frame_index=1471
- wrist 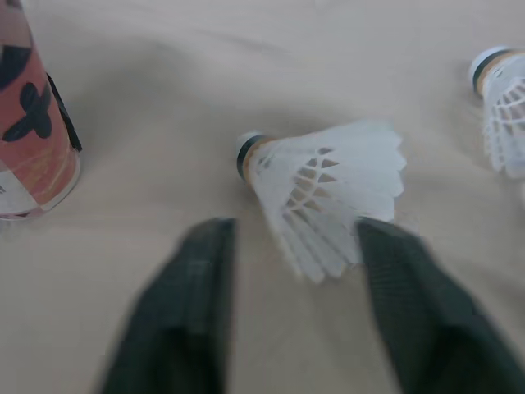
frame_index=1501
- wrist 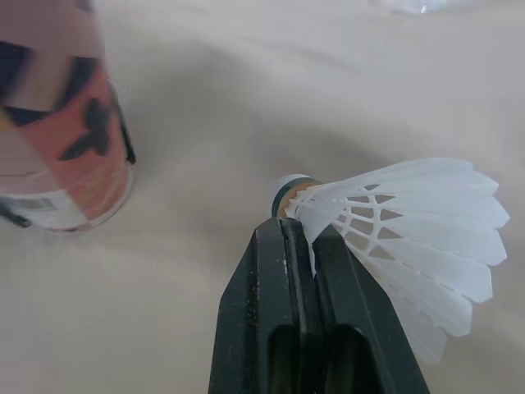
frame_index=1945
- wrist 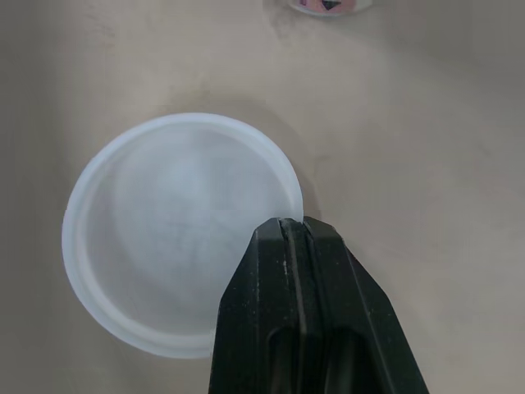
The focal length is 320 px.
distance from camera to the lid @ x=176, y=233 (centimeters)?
10.7 cm.
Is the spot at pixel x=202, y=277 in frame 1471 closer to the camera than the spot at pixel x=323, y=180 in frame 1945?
Yep.
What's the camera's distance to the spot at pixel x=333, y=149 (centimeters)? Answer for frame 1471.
13.6 cm.
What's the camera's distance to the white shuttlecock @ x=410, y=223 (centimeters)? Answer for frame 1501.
9.9 cm.
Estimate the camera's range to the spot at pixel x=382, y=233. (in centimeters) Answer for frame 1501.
10.4 cm.
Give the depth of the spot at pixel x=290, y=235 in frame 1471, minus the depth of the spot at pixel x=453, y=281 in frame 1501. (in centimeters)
3.0 cm.
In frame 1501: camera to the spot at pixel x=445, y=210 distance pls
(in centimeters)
9.4 cm.
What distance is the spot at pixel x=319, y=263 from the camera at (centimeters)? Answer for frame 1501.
6.6 cm.
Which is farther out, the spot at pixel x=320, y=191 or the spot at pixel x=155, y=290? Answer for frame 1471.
The spot at pixel x=320, y=191.
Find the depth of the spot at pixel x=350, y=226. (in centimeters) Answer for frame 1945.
11.8 cm.
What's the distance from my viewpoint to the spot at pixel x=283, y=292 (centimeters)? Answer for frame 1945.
6.2 cm.
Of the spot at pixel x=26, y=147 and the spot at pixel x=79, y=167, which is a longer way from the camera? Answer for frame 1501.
The spot at pixel x=79, y=167.
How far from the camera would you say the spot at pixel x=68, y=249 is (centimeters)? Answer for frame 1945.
8.7 cm.
